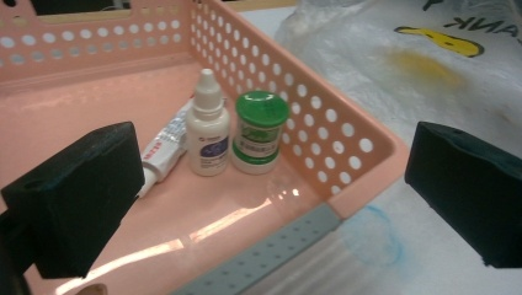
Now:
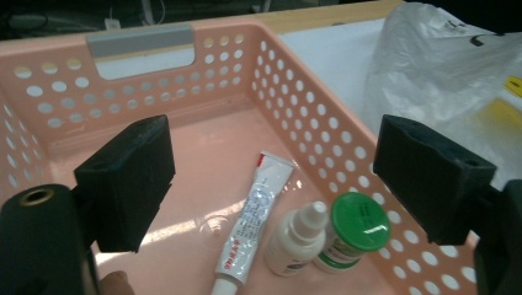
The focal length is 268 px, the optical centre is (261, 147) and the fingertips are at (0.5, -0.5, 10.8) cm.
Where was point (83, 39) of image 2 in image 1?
out of view
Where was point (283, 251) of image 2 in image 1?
[192, 132]
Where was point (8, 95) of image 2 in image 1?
out of view
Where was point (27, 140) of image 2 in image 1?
out of view
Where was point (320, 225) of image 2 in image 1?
[213, 89]
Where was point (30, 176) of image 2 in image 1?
out of view
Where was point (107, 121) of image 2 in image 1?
[50, 66]
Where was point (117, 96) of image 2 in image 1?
[58, 41]
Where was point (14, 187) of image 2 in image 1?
out of view
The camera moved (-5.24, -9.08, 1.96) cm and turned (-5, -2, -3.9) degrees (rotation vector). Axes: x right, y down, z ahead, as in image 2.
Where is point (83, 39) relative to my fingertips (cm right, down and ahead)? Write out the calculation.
Match in image 1: out of view, so can't triangulate
Depth ~ 19.0 cm
Right of the camera ~ -12.8 cm
Down from the camera ~ -7.8 cm
From the fingertips = (right, down, depth) - fingertips = (-12.8, -7.8, 19.0) - (0.5, -0.5, 10.8) = (-13.3, -7.3, 8.2) cm
Between the fingers? no
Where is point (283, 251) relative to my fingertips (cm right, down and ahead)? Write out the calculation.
Match in image 1: (192, 132)
Lens distortion: small
Without the rotation = (192, 132) rotated by (5, 2, 3.9) degrees = (203, 104)
Disparity in y = 104 - 251 = -147 px
Pixels from centre = 104 - 147 = -43 px
Depth = (focal length * move down - pixels from centre * move ahead) / disparity = (268 * (-9.08) - (-43) * 1.96) / (-147) = (-2433.44 - (-84.28)) / (-147) = -2349.16 / (-147) = 16.0 cm
Right of the camera = (x - centre x) * depth / focal length = (283 - 261) * 16.0 / 268 = 1.3 cm
Down from the camera = (y - centre y) * depth / focal length = (251 - 147) * 16.0 / 268 = 6.2 cm
From the fingertips = (right, down, depth) - fingertips = (1.3, 6.2, 16.0) - (0.5, -0.5, 10.8) = (0.8, 6.7, 5.2) cm
Between the fingers? no
